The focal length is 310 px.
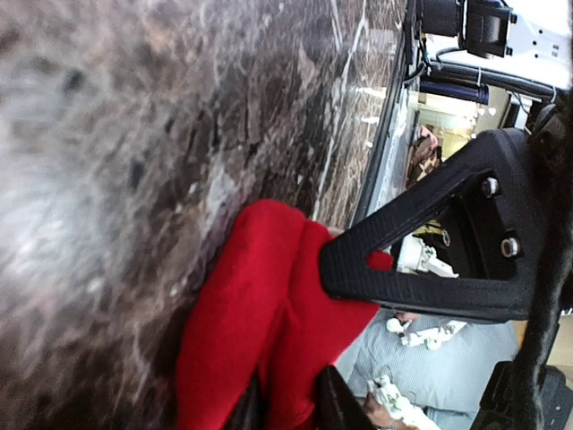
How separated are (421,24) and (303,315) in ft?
1.413

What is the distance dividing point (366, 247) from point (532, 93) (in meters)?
0.769

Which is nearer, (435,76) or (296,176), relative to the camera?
(296,176)

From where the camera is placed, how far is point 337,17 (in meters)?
0.105

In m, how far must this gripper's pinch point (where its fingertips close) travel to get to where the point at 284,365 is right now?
0.021

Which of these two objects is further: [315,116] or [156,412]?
[315,116]

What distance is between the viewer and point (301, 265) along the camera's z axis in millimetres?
88

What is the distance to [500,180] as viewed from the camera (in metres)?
0.082

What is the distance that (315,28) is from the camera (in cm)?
8.9

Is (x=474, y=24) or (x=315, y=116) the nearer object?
(x=315, y=116)

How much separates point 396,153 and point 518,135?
0.931ft

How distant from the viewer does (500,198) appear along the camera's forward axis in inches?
3.25

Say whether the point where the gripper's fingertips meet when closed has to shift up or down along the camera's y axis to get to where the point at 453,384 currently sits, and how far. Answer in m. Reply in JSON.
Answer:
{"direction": "down", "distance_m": 0.483}

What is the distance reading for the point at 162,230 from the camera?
2.02 inches

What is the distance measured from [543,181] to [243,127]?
9.6cm

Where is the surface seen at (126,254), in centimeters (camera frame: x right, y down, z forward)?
(-2.4, 0.6, 4.5)

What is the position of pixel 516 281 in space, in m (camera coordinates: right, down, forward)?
(0.071, 0.020, 0.072)

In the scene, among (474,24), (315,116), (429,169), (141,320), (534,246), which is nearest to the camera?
(141,320)

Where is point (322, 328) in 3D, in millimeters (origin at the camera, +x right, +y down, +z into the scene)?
(12, 31, 82)

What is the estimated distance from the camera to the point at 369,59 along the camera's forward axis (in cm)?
16.2

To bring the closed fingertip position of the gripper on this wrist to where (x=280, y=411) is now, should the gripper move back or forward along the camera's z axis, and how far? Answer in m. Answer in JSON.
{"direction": "back", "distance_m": 0.022}

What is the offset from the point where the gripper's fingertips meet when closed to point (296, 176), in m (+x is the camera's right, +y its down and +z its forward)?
(0.004, -0.065, 0.010)

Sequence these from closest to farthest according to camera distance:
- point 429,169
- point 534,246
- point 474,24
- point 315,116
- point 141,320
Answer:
point 141,320 < point 534,246 < point 315,116 < point 474,24 < point 429,169

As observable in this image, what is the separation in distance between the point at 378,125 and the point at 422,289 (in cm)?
17.3

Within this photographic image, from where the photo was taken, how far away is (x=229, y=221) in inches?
2.77

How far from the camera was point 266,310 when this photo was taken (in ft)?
0.231
